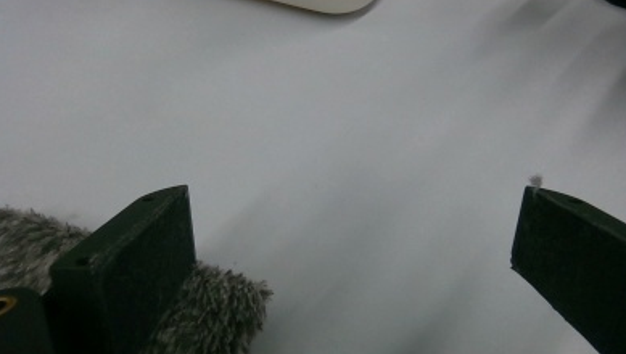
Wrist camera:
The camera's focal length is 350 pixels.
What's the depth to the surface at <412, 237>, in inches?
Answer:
approx. 5.8in
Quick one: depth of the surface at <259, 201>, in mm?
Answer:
approx. 161mm
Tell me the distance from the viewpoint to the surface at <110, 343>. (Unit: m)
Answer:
approx. 0.061m
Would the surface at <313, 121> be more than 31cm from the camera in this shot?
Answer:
no
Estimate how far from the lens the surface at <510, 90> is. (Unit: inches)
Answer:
approx. 7.5in
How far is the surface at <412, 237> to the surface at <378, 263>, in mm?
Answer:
approx. 19mm
